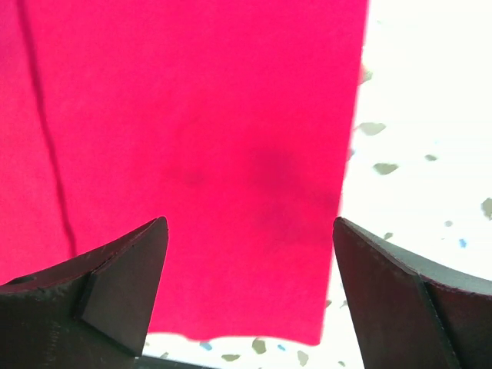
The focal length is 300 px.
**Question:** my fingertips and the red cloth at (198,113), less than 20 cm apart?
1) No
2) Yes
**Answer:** 2) Yes

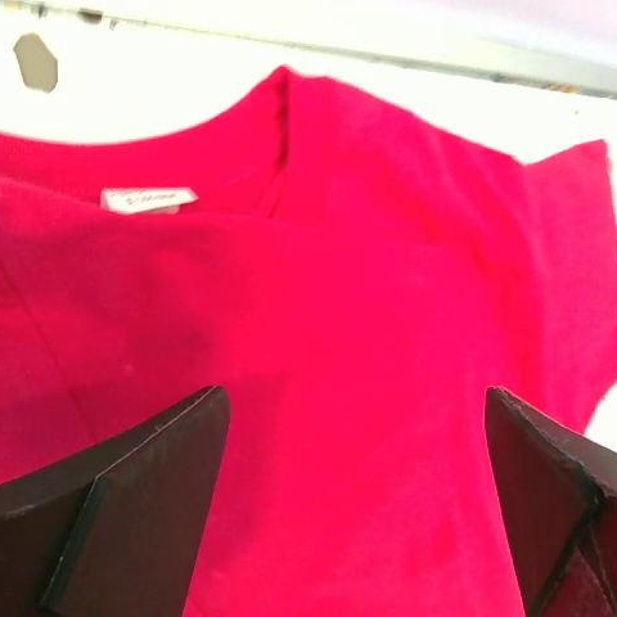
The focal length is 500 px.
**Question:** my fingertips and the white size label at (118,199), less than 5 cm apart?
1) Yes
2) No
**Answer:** 2) No

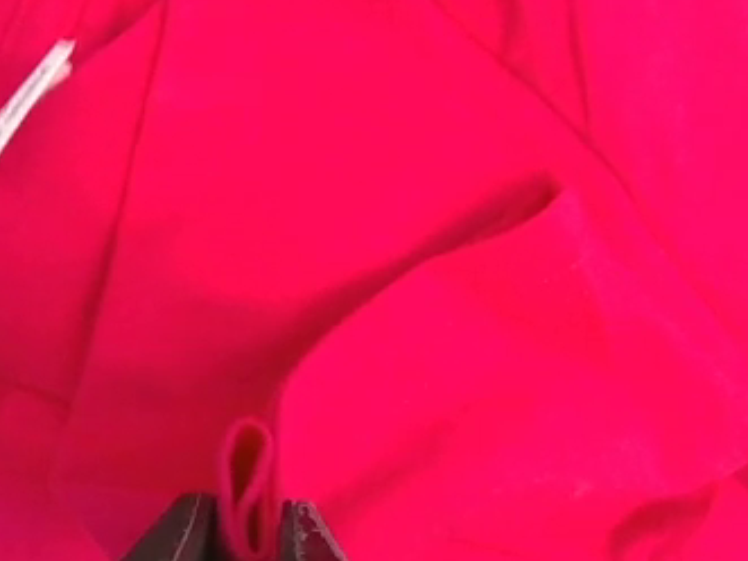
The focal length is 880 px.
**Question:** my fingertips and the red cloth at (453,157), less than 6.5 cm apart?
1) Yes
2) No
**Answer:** 2) No

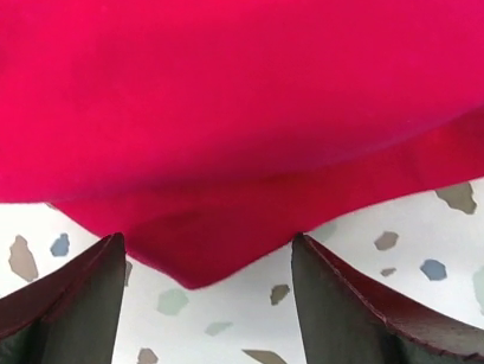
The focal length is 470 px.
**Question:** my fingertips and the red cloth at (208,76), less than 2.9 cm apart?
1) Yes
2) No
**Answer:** 2) No

